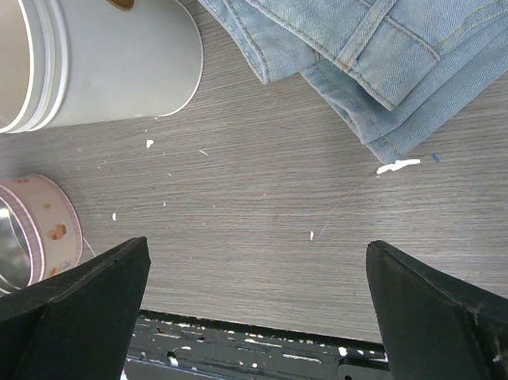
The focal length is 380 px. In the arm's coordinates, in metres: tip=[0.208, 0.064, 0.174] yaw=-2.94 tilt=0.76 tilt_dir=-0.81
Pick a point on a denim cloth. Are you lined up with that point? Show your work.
Denim cloth: pixel (398, 44)
Going straight down, the gripper lands at: (354, 177)
Offset right in the image ≈ 0.030 m
Offset up in the image ≈ 0.090 m
Image right, in the arm's axes = (cos(yaw), sin(yaw)) = (cos(-2.94), sin(-2.94)) = (-0.980, -0.200)
Image up, in the arm's axes = (-sin(yaw), cos(yaw)) = (0.200, -0.980)
Move = offset right * image right + offset up * image up = 0.030 * (-0.980, -0.200) + 0.090 * (0.200, -0.980) = (-0.011, -0.094) m
New position = tip + move = (0.208, 0.064) + (-0.011, -0.094) = (0.197, -0.030) m
Length of the move = sqrt((-0.011)^2 + (-0.094)^2) = 0.095 m
Lined up (within 0.02 m)? 0.095 >= 0.02, so no
